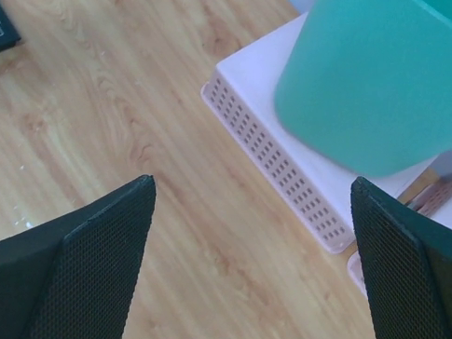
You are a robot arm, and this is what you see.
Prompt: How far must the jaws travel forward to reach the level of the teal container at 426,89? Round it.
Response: Looks like 5in.

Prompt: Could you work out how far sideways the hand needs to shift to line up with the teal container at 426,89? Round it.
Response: 5in right.

